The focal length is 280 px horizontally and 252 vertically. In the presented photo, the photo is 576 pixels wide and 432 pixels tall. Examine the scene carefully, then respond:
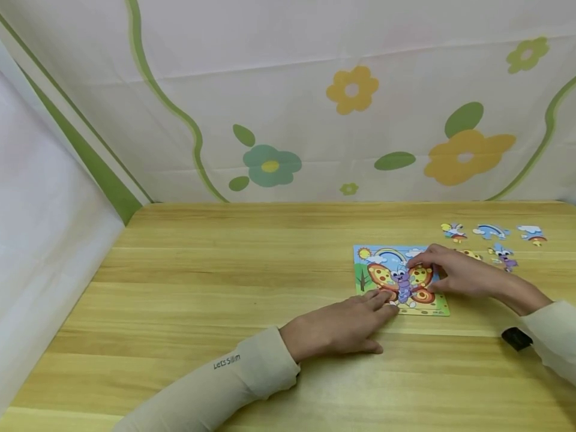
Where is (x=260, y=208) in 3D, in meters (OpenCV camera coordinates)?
(-0.065, -0.020, 0.667)

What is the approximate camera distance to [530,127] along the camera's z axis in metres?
0.460

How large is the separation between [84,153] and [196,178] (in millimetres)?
205

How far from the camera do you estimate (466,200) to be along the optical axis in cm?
62.1

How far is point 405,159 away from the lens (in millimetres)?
545

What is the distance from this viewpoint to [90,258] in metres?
0.561

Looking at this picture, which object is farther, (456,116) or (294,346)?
(456,116)

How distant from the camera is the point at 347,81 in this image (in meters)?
0.424

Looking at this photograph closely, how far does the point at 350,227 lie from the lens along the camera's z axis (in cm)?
59.5

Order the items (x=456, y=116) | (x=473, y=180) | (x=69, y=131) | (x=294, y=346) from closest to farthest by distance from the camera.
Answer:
1. (x=294, y=346)
2. (x=456, y=116)
3. (x=69, y=131)
4. (x=473, y=180)

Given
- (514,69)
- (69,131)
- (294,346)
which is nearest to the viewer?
(294,346)

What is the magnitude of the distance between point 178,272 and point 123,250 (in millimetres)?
155

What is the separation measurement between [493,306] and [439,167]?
0.966 feet

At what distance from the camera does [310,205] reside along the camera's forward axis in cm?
65.4

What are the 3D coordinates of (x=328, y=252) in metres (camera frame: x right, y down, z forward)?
(0.082, 0.081, 0.555)

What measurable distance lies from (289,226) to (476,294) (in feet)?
1.199

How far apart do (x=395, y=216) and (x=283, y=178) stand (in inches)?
10.36

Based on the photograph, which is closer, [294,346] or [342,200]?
[294,346]

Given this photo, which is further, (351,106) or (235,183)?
(235,183)

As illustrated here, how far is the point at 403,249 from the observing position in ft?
1.780

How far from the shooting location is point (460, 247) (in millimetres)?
537

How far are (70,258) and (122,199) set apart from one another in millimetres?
187

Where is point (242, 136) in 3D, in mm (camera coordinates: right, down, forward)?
(-85, -165, 526)
